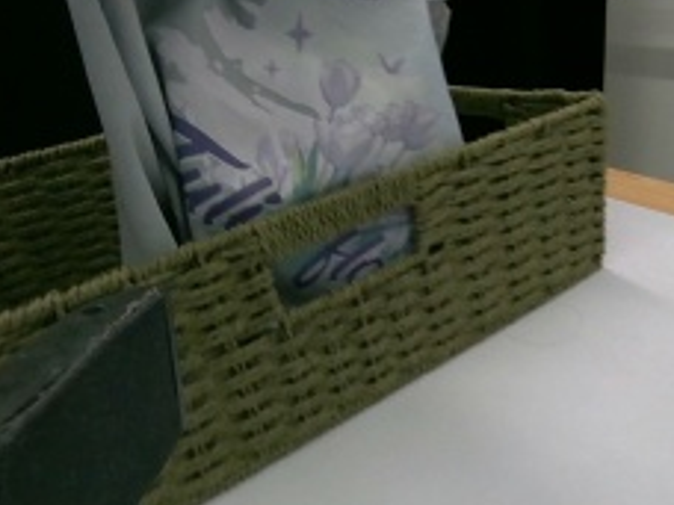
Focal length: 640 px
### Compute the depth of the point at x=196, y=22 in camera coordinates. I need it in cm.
28.4 cm

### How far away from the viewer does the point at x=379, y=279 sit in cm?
32.0 cm

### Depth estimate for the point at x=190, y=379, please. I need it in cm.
28.6 cm

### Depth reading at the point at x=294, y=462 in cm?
31.9 cm

